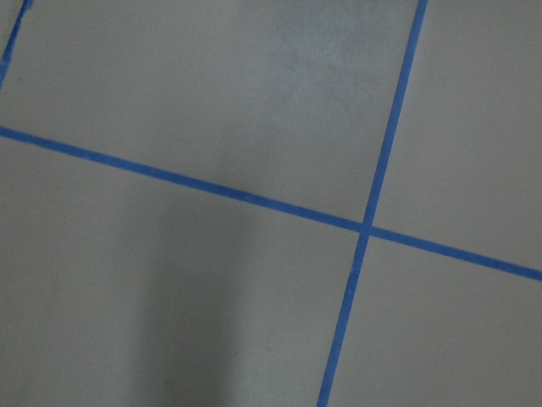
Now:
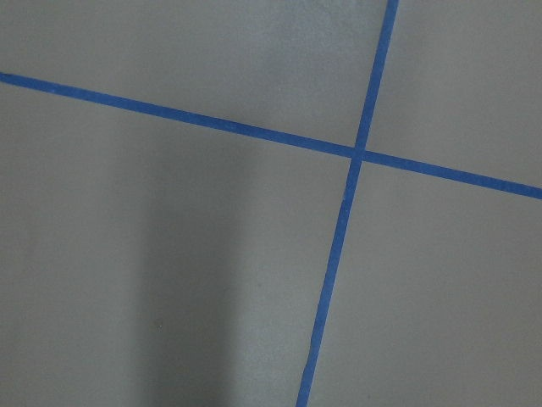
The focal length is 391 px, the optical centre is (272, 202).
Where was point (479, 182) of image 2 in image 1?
[475, 260]
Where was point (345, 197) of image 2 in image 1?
[352, 269]
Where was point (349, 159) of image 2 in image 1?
[357, 233]
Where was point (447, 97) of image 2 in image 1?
[445, 181]
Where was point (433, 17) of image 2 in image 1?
[432, 111]
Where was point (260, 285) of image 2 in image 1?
[269, 350]
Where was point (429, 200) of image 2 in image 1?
[430, 274]
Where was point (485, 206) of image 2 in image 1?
[481, 282]
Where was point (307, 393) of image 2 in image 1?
out of view
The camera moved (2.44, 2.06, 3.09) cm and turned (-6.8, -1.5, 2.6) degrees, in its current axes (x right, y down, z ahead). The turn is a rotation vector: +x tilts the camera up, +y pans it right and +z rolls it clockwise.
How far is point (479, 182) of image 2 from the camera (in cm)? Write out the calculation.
Same point in image 1: (475, 260)
Lens distortion: small
Without the rotation = (475, 260) rotated by (6.8, 1.5, -2.6) degrees = (488, 204)
Shift in y = 204 - 182 = 22 px
Pixels from centre = 204 - 202 = 2 px
Depth = (focal length * move down - pixels from centre * move ahead) / shift = (391 * 2.06 - 2 * 3.09) / 22 = (805.46 - 6.18) / 22 = 799.28 / 22 = 36.3 cm
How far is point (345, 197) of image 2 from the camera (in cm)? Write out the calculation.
Same point in image 1: (352, 269)
Lens distortion: small
Without the rotation = (352, 269) rotated by (6.8, 1.5, -2.6) degrees = (364, 218)
Shift in y = 218 - 197 = 21 px
Pixels from centre = 218 - 202 = 16 px
Depth = (focal length * move down - pixels from centre * move ahead) / shift = (391 * 2.06 - 16 * 3.09) / 21 = (805.46 - 49.44) / 21 = 756.02 / 21 = 36.0 cm
